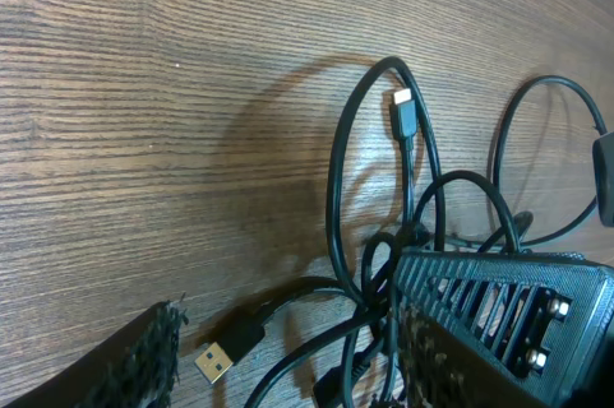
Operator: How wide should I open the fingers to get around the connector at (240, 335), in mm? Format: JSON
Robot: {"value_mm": 15}
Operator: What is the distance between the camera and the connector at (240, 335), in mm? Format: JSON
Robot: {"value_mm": 184}
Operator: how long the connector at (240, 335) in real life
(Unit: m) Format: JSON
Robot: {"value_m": 0.032}
